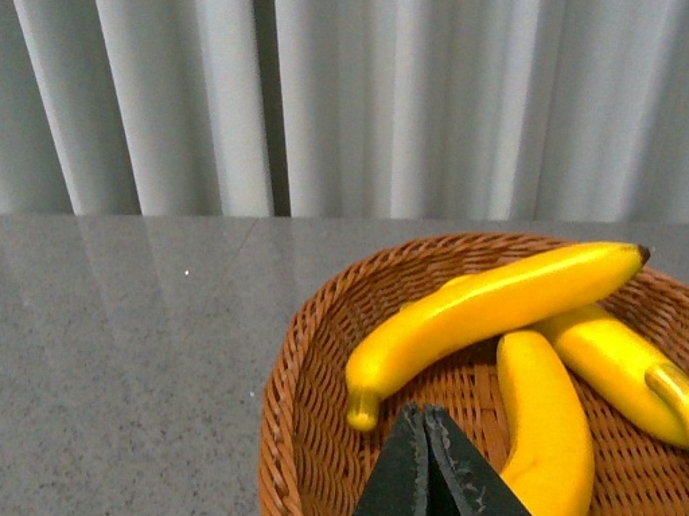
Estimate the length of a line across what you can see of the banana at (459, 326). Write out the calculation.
Actual span ≈ 17.9 cm
Edges: (348, 390), (609, 242)
Span in pixels = √((609 - 348)² + (390 - 242)²) = 300 px
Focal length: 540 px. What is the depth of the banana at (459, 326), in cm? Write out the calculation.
Distance from the camera = focal length × actual span / span in pixels = 540 × 17.9 / 300 = 32.2 cm
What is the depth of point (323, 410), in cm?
28.4
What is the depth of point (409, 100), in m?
0.556
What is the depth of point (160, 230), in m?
0.587
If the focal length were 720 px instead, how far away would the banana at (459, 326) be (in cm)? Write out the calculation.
Distance from the camera = focal length × actual span / span in pixels = 720 × 17.9 / 300 = 43.0 cm
